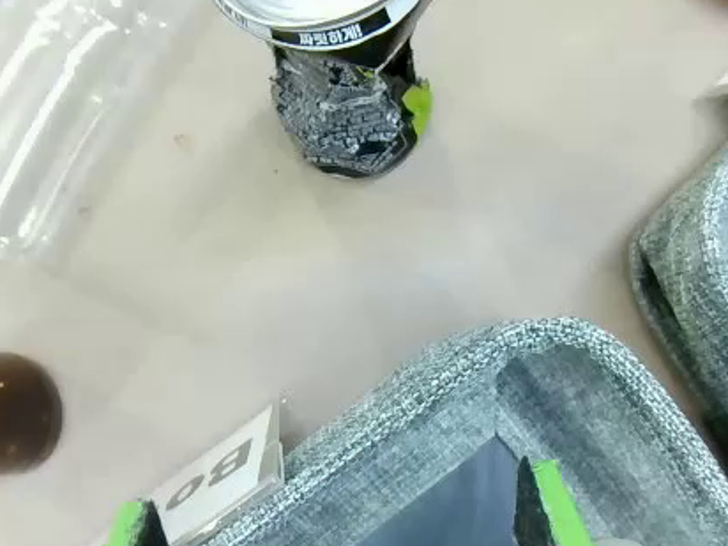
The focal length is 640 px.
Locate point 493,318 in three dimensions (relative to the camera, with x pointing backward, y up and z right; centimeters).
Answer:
(-24.8, -1.8, 5.1)

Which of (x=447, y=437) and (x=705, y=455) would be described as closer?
(x=705, y=455)

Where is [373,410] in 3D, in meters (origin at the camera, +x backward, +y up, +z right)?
(-0.171, -0.037, 0.003)

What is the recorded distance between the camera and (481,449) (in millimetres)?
234

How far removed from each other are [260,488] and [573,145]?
18.6 cm

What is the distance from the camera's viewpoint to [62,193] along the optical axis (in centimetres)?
27.2

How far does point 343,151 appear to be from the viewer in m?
0.238

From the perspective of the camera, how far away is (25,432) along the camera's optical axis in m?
0.224

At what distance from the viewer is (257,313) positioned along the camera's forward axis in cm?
25.5

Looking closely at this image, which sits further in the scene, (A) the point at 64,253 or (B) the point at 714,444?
(A) the point at 64,253

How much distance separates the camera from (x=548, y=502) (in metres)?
0.116

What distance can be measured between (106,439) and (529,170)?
0.210m

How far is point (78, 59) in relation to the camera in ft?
0.928

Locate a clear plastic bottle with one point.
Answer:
(41, 89)

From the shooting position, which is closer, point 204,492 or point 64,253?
point 204,492

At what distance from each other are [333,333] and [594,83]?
0.157 meters

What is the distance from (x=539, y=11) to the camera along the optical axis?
0.888 ft

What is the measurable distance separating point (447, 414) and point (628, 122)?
0.147m
